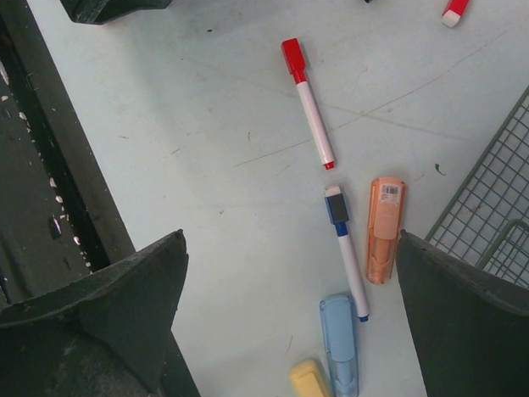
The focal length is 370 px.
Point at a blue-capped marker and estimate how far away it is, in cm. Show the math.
Location: (332, 193)
Endpoints: (330, 186), (367, 319)
Span in the image = √((367 − 330)² + (319 − 186)²) = 138 px
True span ≈ 11.0 cm
Distance = focal length × true span / span in the image = 370 × 11.0 / 138 = 29.5 cm
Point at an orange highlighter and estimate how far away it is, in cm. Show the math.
Location: (387, 193)
Endpoints: (376, 283), (389, 177)
Span in the image = √((389 − 376)² + (283 − 177)²) = 107 px
True span ≈ 8.5 cm
Distance = focal length × true span / span in the image = 370 × 8.5 / 107 = 29.4 cm
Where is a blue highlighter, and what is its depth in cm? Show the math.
Location: (335, 305)
Endpoints: (326, 349), (356, 346)
Span in the image = √((356 − 326)² + (349 − 346)²) = 30 px
True span ≈ 2.4 cm
Distance = focal length × true span / span in the image = 370 × 2.4 / 30 = 29.6 cm
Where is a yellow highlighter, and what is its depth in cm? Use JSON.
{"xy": [305, 373], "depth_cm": 28.0}
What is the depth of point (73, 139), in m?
0.277
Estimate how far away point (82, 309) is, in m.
0.075
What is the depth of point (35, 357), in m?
0.060
